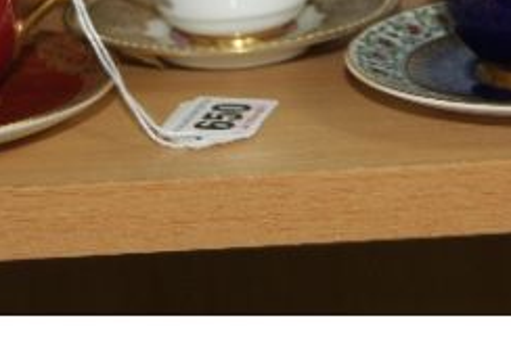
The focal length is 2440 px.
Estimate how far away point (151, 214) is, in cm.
68.4
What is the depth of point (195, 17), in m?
0.768
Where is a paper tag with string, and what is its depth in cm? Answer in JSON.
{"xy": [189, 114], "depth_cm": 72.7}
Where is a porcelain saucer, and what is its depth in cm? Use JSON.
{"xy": [308, 30], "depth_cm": 77.2}
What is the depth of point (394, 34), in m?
0.758
